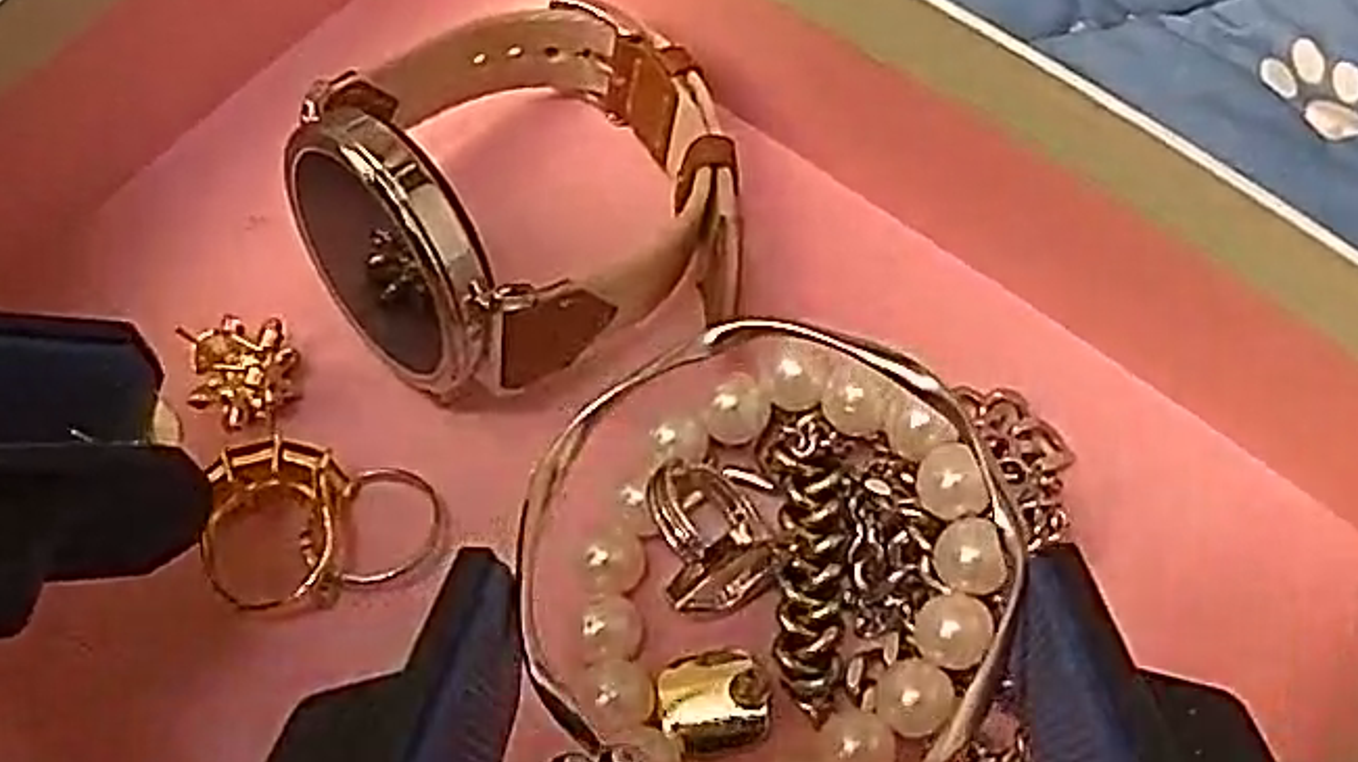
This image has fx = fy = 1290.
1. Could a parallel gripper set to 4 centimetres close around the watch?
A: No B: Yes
A
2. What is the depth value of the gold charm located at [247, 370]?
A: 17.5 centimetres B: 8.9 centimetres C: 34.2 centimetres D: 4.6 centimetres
A
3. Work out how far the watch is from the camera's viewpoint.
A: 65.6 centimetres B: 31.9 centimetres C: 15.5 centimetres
C
